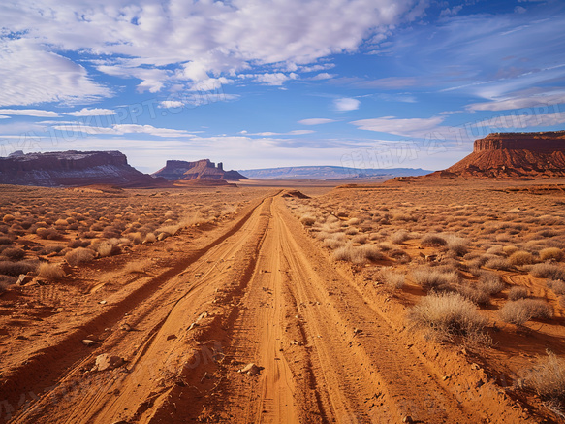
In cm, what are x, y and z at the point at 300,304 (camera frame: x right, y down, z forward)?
(42, 221, 686)

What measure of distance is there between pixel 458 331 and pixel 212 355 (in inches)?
166

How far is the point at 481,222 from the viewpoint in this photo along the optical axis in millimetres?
18623

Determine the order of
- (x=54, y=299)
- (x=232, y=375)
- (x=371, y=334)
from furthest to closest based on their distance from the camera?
(x=54, y=299) > (x=371, y=334) > (x=232, y=375)

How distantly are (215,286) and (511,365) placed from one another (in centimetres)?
629

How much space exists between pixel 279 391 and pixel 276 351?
0.95 m

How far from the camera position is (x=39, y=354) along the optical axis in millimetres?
4279

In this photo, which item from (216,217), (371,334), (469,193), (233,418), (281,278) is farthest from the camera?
(469,193)

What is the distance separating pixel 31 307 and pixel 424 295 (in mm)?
9098

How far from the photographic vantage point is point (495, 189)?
165 ft

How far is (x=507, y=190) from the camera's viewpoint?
4615cm

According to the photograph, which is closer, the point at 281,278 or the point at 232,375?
the point at 232,375

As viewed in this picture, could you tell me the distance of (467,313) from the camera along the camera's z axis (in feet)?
16.8

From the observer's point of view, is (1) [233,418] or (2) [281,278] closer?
(1) [233,418]

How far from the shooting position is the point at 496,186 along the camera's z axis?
6444 cm

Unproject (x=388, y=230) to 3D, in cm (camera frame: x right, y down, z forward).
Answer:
(603, 108, 1672)

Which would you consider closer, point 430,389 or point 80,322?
point 430,389

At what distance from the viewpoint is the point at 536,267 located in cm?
848

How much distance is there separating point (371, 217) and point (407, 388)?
19106 millimetres

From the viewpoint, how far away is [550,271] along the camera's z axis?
26.7 ft

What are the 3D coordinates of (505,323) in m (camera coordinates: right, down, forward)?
(4.24, 2.14, 5.64)

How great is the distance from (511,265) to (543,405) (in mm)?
7274

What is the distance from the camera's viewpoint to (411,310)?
5771 mm
